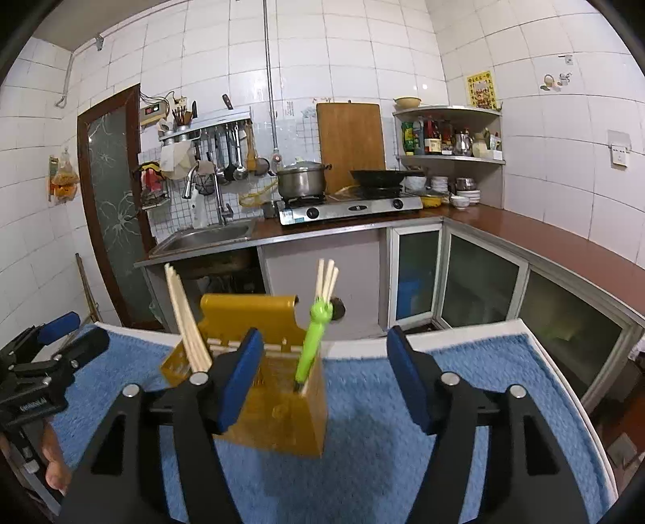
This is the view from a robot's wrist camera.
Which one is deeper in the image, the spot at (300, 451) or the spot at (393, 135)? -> The spot at (393, 135).
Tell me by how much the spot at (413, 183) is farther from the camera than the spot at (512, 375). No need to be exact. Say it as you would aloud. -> One hundred nineteen centimetres.
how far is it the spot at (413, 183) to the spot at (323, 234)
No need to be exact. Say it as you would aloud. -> Eighty-two centimetres.
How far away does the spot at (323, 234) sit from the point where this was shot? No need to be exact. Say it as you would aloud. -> One hundred three centimetres.
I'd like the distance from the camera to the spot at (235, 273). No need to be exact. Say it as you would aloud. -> One hundred thirteen centimetres.
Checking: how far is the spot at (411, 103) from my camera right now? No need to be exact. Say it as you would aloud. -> One hundred thirty centimetres.
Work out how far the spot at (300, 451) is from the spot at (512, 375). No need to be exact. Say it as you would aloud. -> Thirty-two centimetres.
